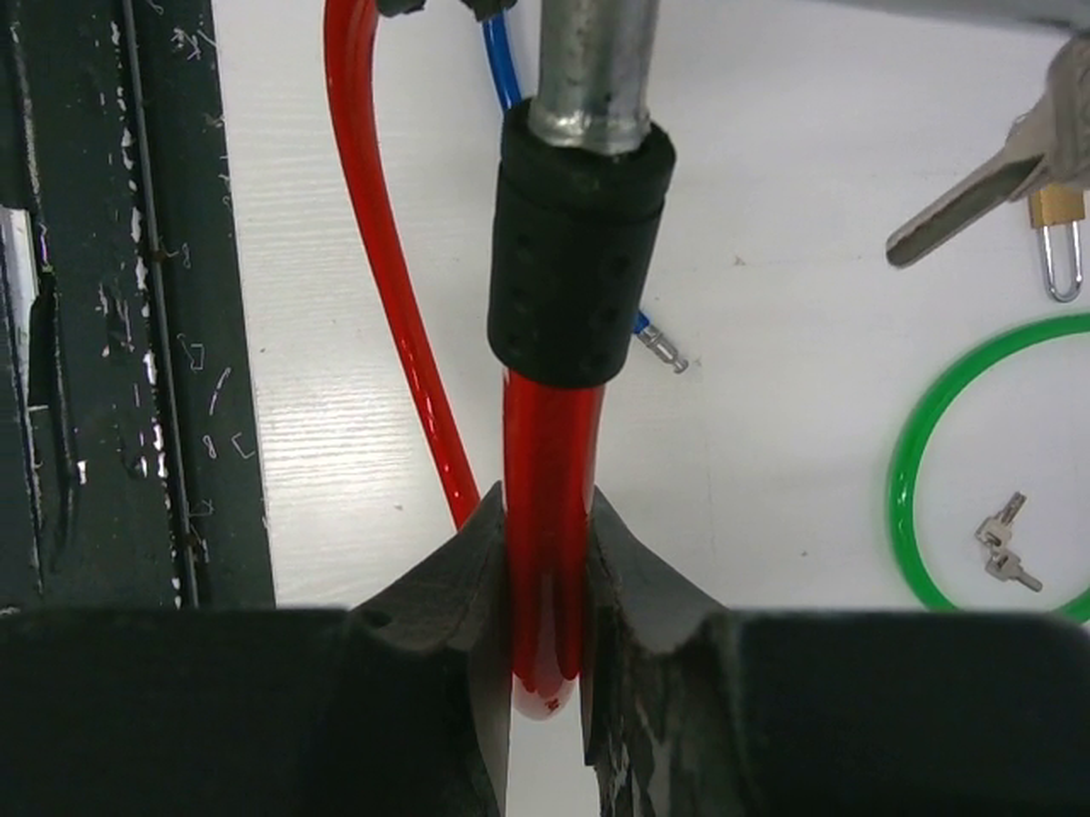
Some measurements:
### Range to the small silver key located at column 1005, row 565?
Approx. 40.7 cm.

